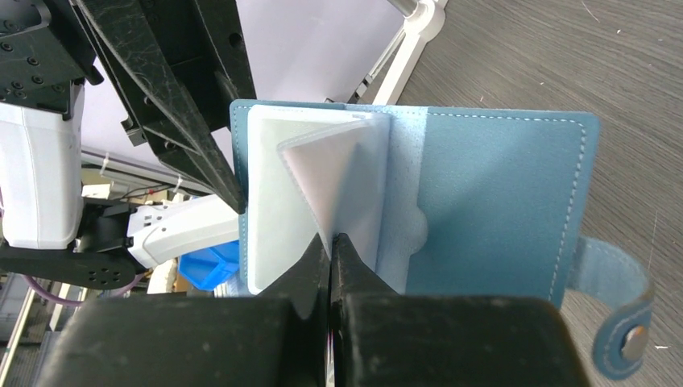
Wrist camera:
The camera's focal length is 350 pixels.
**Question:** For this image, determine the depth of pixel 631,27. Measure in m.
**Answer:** 0.316 metres

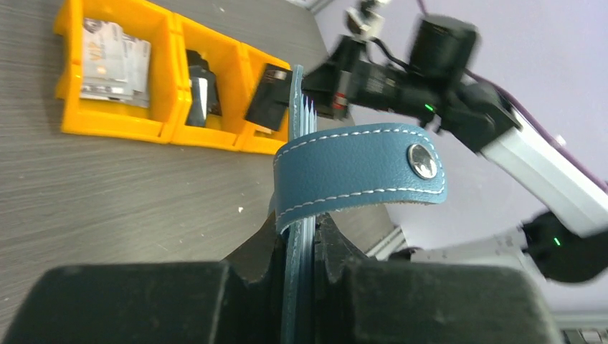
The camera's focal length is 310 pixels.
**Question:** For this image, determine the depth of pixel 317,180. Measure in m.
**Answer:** 0.088 metres

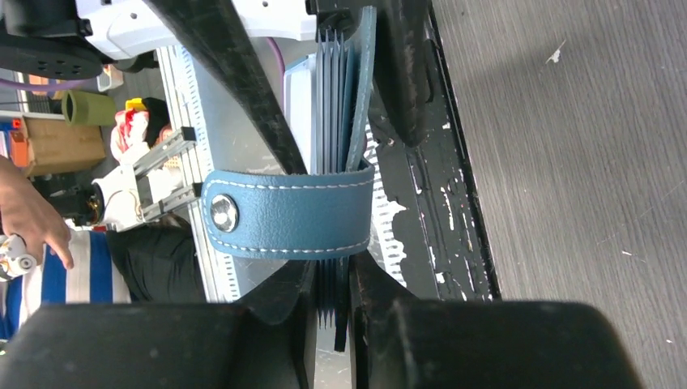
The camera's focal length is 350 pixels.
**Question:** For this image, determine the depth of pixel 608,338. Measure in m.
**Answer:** 0.031 metres

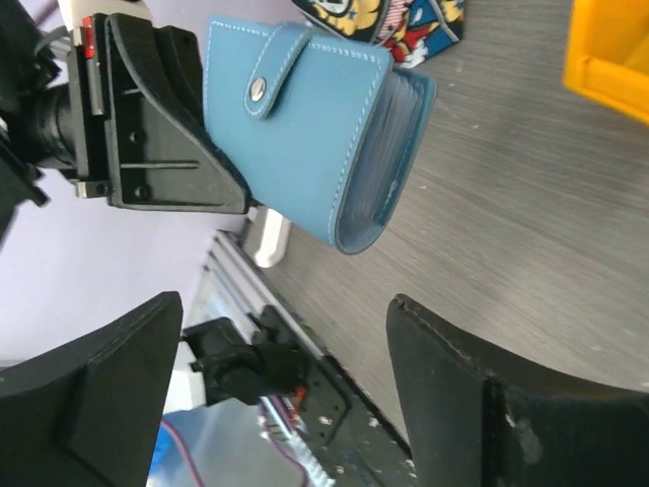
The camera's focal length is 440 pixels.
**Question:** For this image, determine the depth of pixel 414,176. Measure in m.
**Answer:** 0.457 metres

